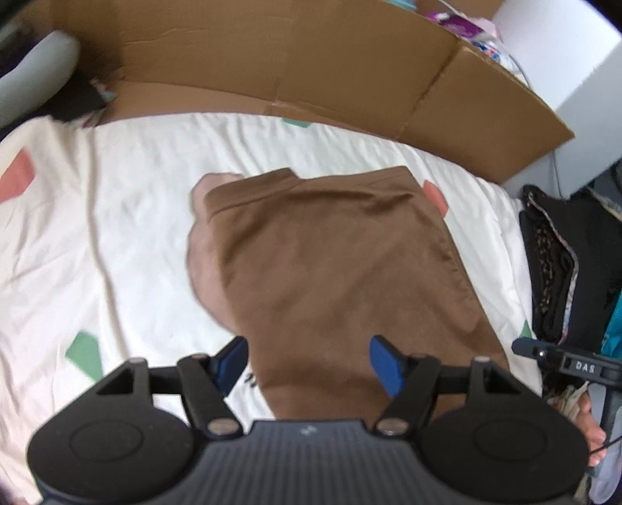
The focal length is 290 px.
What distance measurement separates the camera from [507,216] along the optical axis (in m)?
0.384

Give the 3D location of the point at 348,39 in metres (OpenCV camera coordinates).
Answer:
(0.052, -0.310, 0.284)

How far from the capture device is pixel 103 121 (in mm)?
306

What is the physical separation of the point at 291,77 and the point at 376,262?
0.304 metres

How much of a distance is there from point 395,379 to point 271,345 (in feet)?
0.548

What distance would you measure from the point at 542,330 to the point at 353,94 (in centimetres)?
44.8

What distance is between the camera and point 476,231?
1.194 ft

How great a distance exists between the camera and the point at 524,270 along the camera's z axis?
1.164ft

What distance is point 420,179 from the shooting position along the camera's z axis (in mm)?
374

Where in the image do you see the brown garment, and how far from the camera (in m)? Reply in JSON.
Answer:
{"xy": [342, 272], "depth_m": 0.283}

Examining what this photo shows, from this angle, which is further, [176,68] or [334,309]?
[176,68]

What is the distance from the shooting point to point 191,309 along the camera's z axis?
10.17 inches

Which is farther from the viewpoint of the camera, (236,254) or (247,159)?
(247,159)

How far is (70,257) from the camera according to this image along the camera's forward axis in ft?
0.769

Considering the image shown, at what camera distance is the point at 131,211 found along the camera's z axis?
0.269m

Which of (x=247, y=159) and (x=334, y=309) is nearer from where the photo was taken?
(x=334, y=309)

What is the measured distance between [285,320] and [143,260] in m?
0.157

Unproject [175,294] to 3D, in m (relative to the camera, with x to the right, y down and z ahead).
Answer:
(-0.129, 0.020, 0.258)
